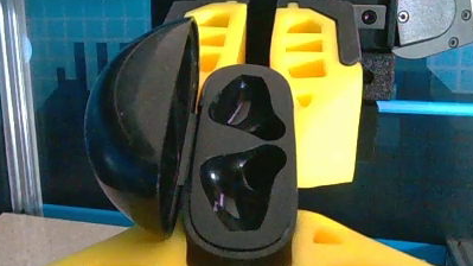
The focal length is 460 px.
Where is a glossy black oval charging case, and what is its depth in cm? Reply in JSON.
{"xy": [211, 160], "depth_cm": 8.5}
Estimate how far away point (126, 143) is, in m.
0.070
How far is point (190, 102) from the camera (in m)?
0.091
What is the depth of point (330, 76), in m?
0.119
